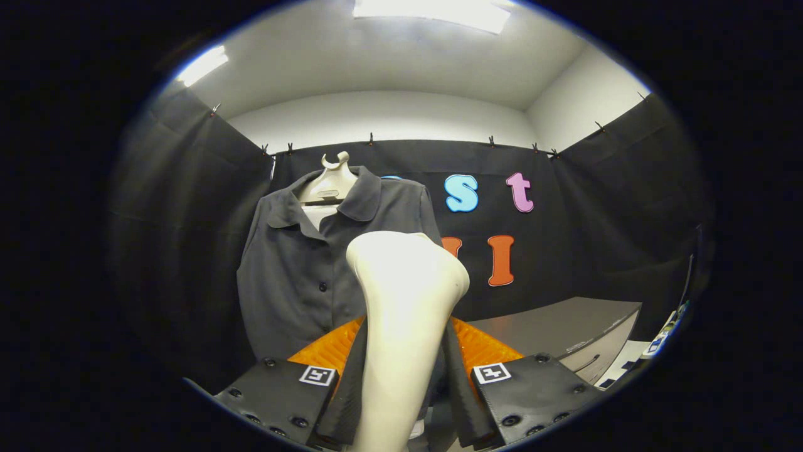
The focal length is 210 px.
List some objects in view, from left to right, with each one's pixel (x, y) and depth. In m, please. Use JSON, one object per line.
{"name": "dark gray shirt", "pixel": [297, 284], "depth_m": 0.364}
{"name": "orange letter", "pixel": [452, 245], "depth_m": 1.112}
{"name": "blue letter", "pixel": [462, 189], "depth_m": 1.171}
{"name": "orange letter", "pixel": [500, 245], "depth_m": 1.130}
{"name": "pink letter", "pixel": [518, 184], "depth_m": 1.194}

